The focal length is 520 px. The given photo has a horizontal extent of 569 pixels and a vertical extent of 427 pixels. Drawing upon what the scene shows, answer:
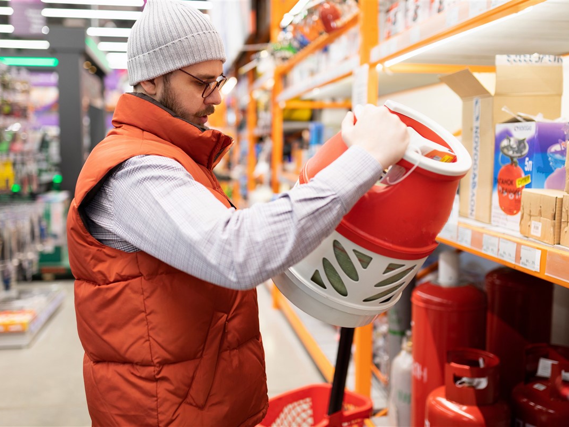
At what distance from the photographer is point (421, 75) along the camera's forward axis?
8.54ft

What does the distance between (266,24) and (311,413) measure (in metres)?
4.36

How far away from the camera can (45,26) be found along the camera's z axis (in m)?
6.89

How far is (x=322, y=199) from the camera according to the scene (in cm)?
94

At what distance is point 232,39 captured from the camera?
613cm

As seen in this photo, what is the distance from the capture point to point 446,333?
2.03 m

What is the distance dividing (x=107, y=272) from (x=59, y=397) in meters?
2.29

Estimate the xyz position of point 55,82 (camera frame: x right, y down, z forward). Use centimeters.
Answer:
(-523, -298, 1186)

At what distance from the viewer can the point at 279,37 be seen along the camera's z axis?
436cm

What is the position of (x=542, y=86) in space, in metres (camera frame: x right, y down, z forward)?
(0.80, -0.40, 1.63)

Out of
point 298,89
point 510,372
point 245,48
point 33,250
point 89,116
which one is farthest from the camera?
point 89,116

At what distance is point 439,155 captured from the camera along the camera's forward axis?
1.27 meters

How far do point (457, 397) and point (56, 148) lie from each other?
22.7ft

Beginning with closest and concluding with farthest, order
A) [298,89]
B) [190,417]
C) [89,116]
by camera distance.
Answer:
[190,417] < [298,89] < [89,116]

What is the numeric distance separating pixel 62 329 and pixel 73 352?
583 mm

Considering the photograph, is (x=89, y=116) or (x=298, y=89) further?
(x=89, y=116)

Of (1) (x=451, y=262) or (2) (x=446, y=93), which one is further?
(2) (x=446, y=93)

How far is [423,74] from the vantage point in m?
2.59

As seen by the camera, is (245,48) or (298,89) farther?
(245,48)

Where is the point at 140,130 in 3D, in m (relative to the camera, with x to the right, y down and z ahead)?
(-0.34, -0.19, 1.22)

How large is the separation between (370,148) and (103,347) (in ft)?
2.49

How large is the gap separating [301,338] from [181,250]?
10.0 feet

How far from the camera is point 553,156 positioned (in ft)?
4.76
